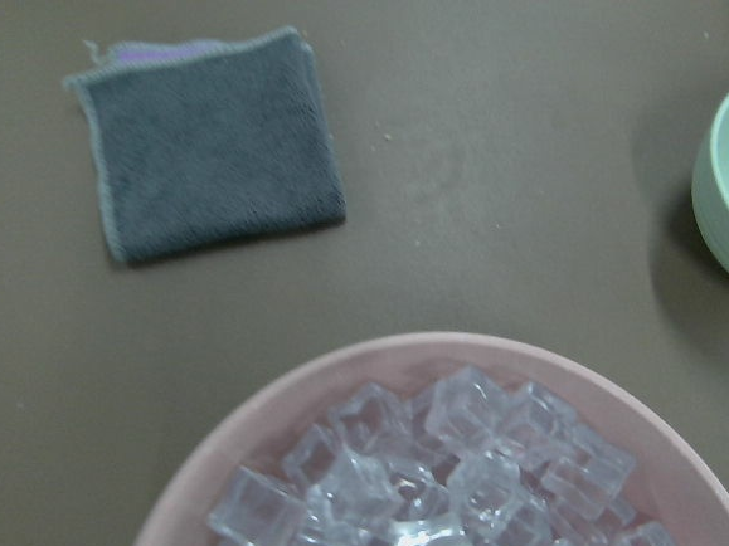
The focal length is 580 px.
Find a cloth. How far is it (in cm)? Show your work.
Pixel: (212, 137)
Edge pixels: (92, 157), (323, 110)
Apparent size = sqrt((323 - 92)**2 + (157 - 110)**2) = 236 px
Physical size ~ 12.7 cm
Depth = focal length * physical size / apparent size = 580 * 12.7 / 236 = 31.2 cm
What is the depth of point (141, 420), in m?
0.28
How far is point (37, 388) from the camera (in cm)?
27.7
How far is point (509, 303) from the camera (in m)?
0.31
